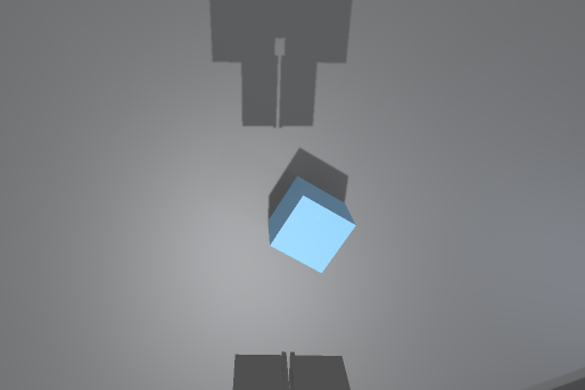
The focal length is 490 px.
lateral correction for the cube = Right: 1.3 cm.
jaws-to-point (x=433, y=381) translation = Right: 8.4 cm / down: 8.9 cm / forward: 9.9 cm.
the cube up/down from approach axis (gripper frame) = Up: 1.2 cm.
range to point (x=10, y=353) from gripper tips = 17.8 cm.
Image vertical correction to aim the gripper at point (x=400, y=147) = Up.
